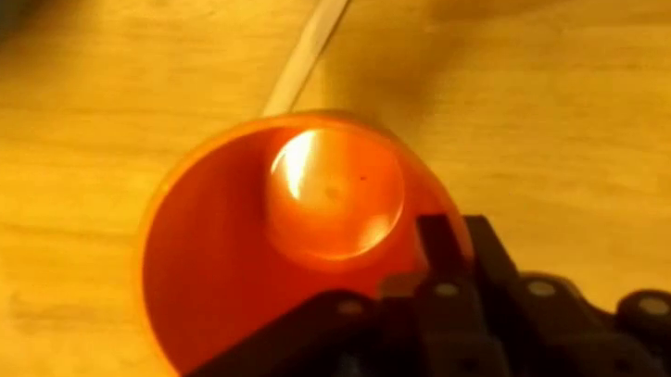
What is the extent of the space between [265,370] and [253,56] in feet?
0.748

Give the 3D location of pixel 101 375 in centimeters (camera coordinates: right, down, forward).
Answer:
(-13.9, 11.1, 40.2)

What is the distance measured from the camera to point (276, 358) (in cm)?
10.5

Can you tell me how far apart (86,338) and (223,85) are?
0.587ft

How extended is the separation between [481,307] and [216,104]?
21.9cm

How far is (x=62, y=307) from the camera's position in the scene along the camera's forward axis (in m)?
0.384

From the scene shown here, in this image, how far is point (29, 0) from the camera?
0.309 m

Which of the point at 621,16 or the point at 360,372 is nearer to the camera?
the point at 360,372

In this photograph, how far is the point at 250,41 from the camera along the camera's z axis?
12.14 inches

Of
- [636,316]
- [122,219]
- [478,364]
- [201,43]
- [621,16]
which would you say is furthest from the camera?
[122,219]

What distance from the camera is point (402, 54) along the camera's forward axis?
0.990 ft

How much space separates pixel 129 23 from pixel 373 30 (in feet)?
0.367

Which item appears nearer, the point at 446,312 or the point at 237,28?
the point at 446,312

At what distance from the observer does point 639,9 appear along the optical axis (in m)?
0.282

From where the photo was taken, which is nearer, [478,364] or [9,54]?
[478,364]

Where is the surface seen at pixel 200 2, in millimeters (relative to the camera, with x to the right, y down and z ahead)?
(-60, -83, 304)

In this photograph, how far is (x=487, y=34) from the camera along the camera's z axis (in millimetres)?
294

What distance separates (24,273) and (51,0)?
0.155m

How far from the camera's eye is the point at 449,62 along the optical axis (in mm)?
301

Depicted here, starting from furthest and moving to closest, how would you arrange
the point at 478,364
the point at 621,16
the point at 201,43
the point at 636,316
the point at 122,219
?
the point at 122,219, the point at 201,43, the point at 621,16, the point at 636,316, the point at 478,364

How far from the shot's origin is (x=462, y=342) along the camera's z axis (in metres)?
0.103

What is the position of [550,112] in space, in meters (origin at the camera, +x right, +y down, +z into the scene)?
(0.096, -0.034, 0.304)
